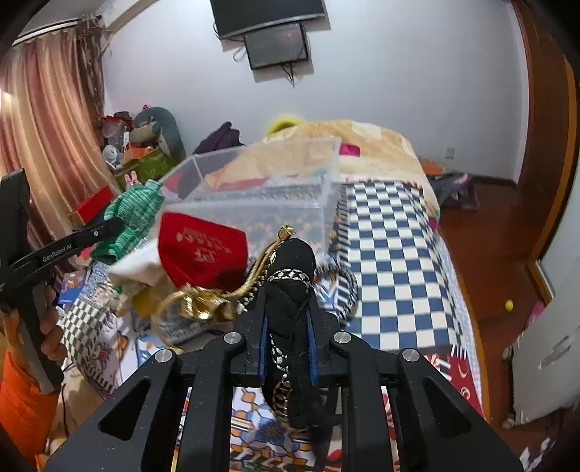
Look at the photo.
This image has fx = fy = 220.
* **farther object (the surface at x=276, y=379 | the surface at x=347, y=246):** surface at x=347, y=246
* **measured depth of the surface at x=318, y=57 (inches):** 43
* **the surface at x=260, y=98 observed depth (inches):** 54
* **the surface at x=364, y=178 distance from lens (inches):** 15
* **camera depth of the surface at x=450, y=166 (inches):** 54
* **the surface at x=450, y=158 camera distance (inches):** 52
